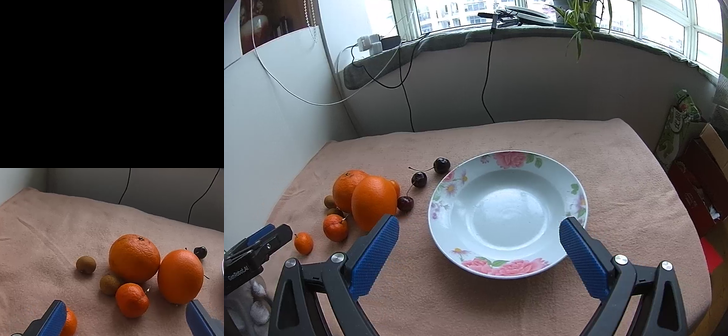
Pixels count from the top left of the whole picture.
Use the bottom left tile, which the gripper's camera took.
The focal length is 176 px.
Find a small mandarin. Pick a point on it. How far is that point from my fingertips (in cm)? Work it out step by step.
Where the fingertips would meet: at (126, 300), depth ≈ 13.1 cm
Small mandarin: at (132, 301), depth ≈ 18.8 cm
Ahead = object depth - fingertip depth = 18.8 - 13.1 = 5.7 cm
Right of the fingertips ≈ 0.7 cm
Down from the fingertips ≈ 1.6 cm
Straight-line distance = √(ahead² + right² + down²) = √(5.7² + 0.7² + 1.6²) = 6.0 cm
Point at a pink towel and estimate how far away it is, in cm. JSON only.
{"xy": [16, 250], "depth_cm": 24.0}
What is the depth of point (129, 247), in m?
0.228
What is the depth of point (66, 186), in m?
0.531
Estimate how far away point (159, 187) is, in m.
0.514
